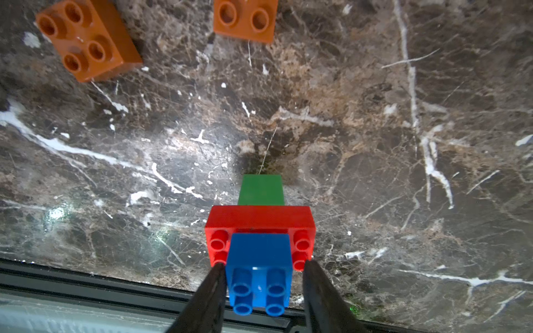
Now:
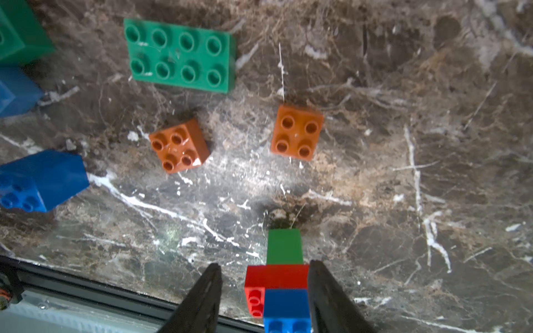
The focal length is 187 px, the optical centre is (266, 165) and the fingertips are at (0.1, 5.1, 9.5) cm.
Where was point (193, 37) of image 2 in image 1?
out of view
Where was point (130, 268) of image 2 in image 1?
[74, 242]
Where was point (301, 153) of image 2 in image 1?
[255, 24]
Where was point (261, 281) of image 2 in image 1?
[228, 221]
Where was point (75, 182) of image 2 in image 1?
out of view
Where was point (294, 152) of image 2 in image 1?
[247, 25]
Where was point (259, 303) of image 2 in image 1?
[224, 249]
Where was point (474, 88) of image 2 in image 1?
out of view
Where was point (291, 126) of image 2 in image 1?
out of view
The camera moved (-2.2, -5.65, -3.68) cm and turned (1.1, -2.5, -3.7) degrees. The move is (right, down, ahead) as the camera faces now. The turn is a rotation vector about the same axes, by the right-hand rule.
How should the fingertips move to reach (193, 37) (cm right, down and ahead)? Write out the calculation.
In image 1: out of view, so can't triangulate
Depth ≈ 10.9 cm
Right of the camera ≈ -4.3 cm
Down from the camera ≈ -7.0 cm
From the fingertips = (right, down, depth) - fingertips = (-4.3, -7.0, 10.9) - (0.1, 5.1, 9.5) = (-4.4, -12.1, 1.4) cm
Between the fingers? no
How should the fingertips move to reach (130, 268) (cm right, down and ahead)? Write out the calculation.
In image 1: (74, 242)
Lens distortion: small
Without the rotation = (74, 242) rotated by (-1.1, 2.5, 3.7) degrees = (84, 231)
Parallax in x = 84 - 130 = -46 px
Pixels from centre = 84 - 266 = -182 px
Depth = (focal length * move right - pixels from centre * move ahead) / parallax = (187 * (-2.2) - (-182) * (-3.68)) / (-46) = (-411.4 - 669.76) / (-46) = -1081.16 / (-46) = 23.5 cm
Right of the camera ≈ -17.1 cm
Down from the camera ≈ 12.1 cm
From the fingertips = (right, down, depth) - fingertips = (-17.1, 12.1, 23.5) - (0.1, 5.1, 9.5) = (-17.2, 7.0, 14.0) cm
Between the fingers? no
